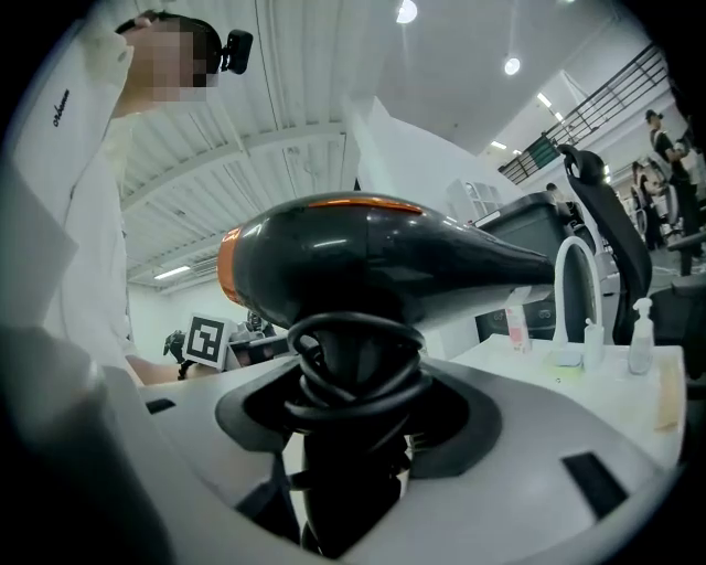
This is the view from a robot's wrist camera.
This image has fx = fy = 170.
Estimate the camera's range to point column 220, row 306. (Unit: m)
3.722 meters
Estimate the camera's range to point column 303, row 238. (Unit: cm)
6.9 centimeters
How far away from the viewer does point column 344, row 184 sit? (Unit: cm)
219.0 centimeters
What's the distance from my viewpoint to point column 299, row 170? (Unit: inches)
78.0 inches
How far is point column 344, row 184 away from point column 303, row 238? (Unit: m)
2.495 meters
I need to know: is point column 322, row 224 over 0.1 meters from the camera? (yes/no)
no
